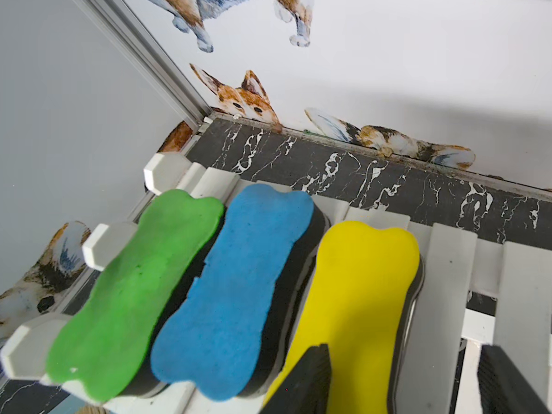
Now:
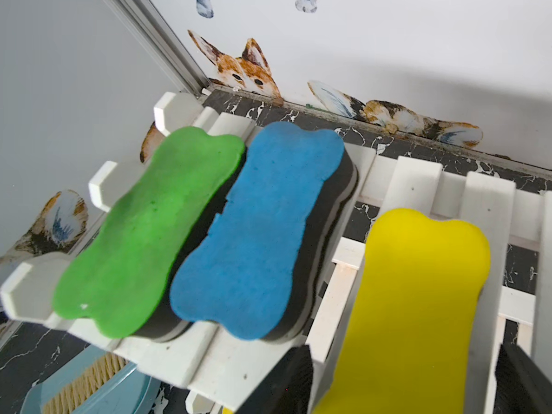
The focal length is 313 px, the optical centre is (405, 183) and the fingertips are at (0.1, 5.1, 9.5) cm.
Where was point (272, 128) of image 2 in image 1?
[251, 188]
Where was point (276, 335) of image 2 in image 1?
[249, 391]
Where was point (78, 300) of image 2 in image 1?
[69, 363]
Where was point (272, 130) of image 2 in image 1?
[250, 191]
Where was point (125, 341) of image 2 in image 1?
[111, 400]
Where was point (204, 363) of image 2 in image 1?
out of view
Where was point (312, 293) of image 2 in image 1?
[284, 347]
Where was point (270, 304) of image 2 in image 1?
[240, 366]
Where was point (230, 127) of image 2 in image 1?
[214, 184]
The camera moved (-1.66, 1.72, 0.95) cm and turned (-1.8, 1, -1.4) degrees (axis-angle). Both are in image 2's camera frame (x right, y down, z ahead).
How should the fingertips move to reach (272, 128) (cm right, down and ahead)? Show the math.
Same point in image 1: (251, 188)
Lens distortion: small
Without the rotation = (251, 188) rotated by (1.8, -1, 1.4) degrees = (244, 174)
Parallax in y = 174 - 128 = 46 px
Pixels from centre = 174 - 183 = -9 px
Depth = (focal length × move down - pixels from centre × move ahead) / parallax = (313 × 1.72 - (-9) × 0.95) / 46 = (538.36 - (-8.55)) / 46 = 546.91 / 46 = 11.9 cm
Right of the camera = (x - centre x) × depth / focal length = (272 - 405) × 11.9 / 313 = -5.1 cm
Down from the camera = (y - centre y) × depth / focal length = (128 - 183) × 11.9 / 313 = -2.1 cm
Offset = (right, down, depth) - fingertips = (-5.1, -2.1, 11.9) - (0.1, 5.1, 9.5) = (-5.2, -7.2, 2.4) cm
Would the fingertips close on that exact spot? no
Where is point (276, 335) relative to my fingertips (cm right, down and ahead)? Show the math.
Same point in image 1: (249, 391)
Lens distortion: small, but non-square pixels can throw off triangulation
Depth ≈ 9.4 cm
Right of the camera ≈ -3.9 cm
Down from the camera ≈ 4.3 cm
Offset = (right, down, depth) - fingertips = (-3.9, 4.3, 9.4) - (0.1, 5.1, 9.5) = (-4.0, -0.8, -0.1) cm
Would the fingertips close on that exact spot? maybe
